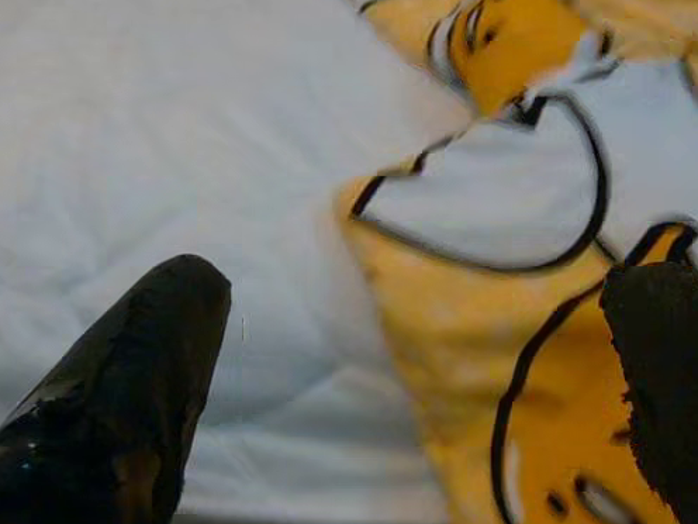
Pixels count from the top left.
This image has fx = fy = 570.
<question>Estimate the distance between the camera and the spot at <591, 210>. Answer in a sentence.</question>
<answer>The camera is 23.8 cm from the spot at <591, 210>.</answer>
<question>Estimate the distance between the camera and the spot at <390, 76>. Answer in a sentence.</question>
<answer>The camera is 35.1 cm from the spot at <390, 76>.</answer>
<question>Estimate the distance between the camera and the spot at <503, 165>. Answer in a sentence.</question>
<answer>The camera is 25.3 cm from the spot at <503, 165>.</answer>
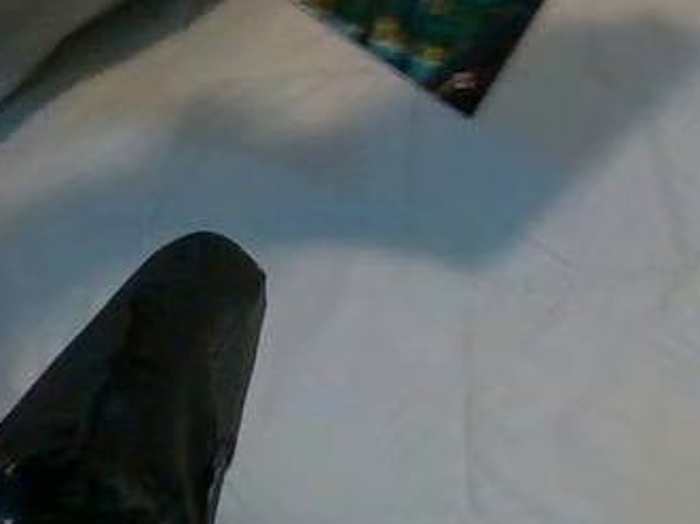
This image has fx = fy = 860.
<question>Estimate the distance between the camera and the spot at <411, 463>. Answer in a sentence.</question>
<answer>The camera is 27.1 cm from the spot at <411, 463>.</answer>
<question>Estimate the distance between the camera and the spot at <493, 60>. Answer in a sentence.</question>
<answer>The camera is 24.9 cm from the spot at <493, 60>.</answer>
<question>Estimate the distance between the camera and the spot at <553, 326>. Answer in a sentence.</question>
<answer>The camera is 29.3 cm from the spot at <553, 326>.</answer>
